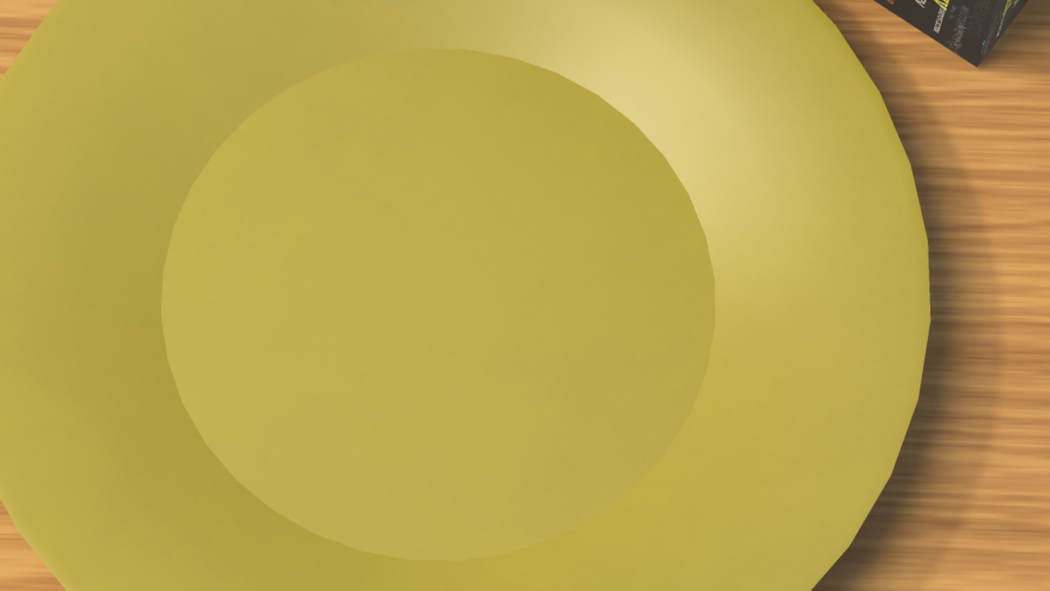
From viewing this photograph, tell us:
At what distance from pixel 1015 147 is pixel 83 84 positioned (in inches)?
8.29

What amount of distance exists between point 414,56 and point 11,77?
91 millimetres

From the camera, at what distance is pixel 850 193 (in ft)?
2.874

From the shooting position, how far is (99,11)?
0.886 meters

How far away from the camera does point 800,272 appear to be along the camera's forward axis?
0.873 meters

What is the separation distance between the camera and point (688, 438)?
864mm

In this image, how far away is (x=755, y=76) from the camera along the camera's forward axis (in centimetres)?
88.9

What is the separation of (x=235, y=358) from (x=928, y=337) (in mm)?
153

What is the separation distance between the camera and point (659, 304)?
34.52 inches

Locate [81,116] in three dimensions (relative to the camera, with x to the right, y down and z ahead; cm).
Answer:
(-9.8, -4.0, 88.0)

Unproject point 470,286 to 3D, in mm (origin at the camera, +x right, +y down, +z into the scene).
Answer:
(-12, -2, 877)

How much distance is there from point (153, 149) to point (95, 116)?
0.049 feet

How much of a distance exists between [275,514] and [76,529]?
4.4cm

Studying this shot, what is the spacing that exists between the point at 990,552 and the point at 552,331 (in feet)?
0.352

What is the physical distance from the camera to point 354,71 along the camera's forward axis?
896 mm

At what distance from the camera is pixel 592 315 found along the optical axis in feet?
2.871

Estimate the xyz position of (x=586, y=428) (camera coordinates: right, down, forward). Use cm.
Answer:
(1.3, 2.9, 86.5)

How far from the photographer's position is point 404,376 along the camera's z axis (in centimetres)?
86.8
